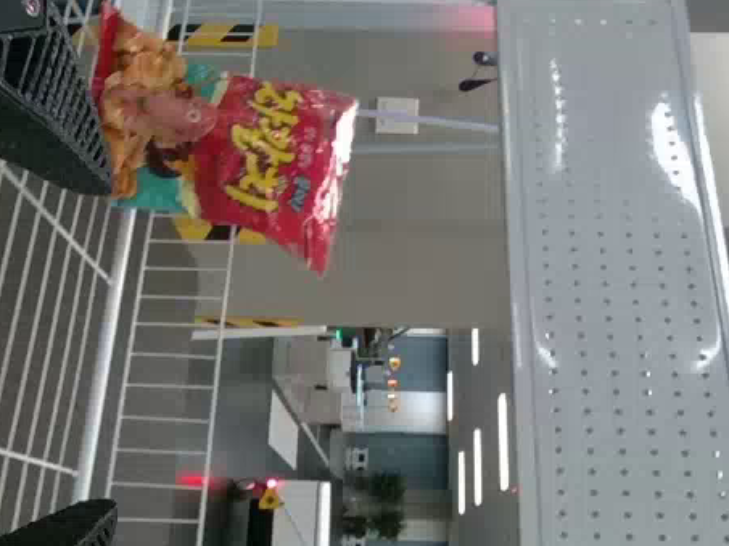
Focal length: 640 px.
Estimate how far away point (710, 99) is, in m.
1.795
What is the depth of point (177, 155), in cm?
50.2
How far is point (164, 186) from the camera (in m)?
0.508
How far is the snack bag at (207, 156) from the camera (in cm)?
52.8
